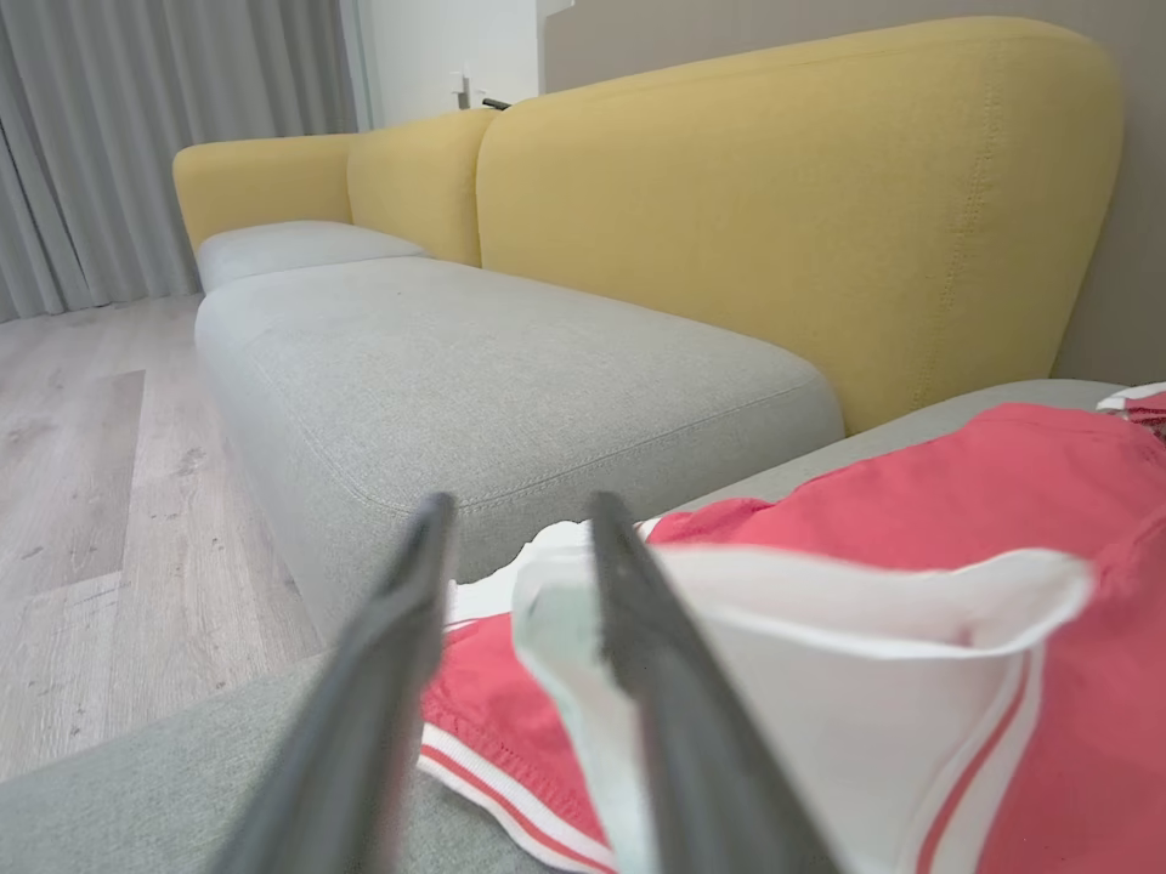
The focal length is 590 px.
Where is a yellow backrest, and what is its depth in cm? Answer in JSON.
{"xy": [833, 196], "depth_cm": 64.5}
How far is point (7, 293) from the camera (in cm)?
268.4
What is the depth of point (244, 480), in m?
1.179
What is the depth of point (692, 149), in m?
0.806
